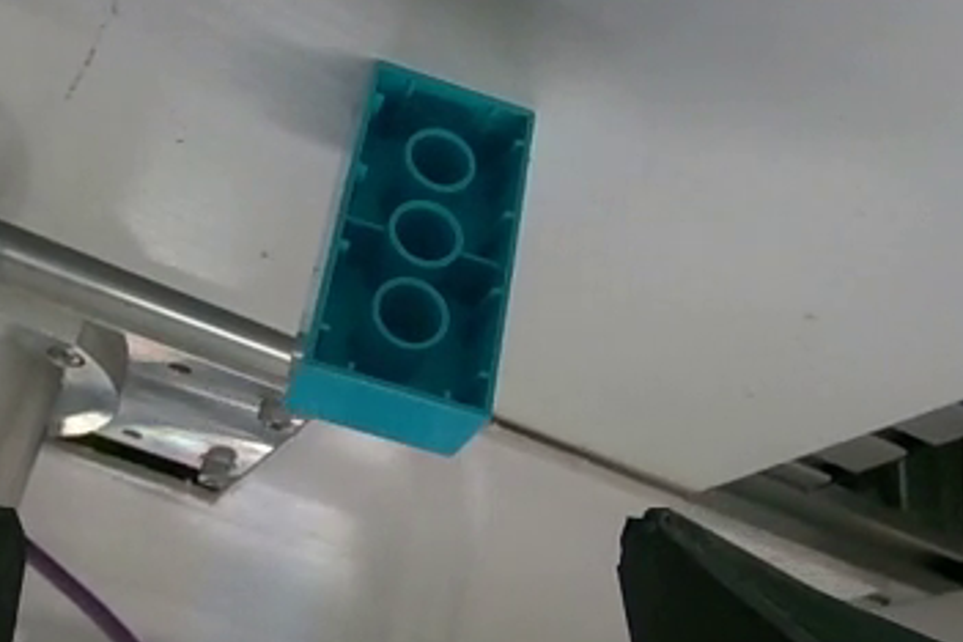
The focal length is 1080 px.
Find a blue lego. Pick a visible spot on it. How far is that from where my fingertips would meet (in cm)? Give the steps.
Where the fingertips would meet: pixel (318, 524), depth ≈ 14.9 cm
Blue lego: pixel (401, 347), depth ≈ 17.4 cm
Forward = object depth - fingertip depth = 17.4 - 14.9 = 2.5 cm
Right of the fingertips ≈ 1.3 cm
Down from the fingertips ≈ -2.5 cm
Total distance = √(forward² + right² + down²) = √(2.5² + 1.3² + (-2.5)²) = 3.8 cm
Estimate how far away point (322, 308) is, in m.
0.174
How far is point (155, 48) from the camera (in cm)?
20.3
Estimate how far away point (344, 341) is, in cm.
17.6
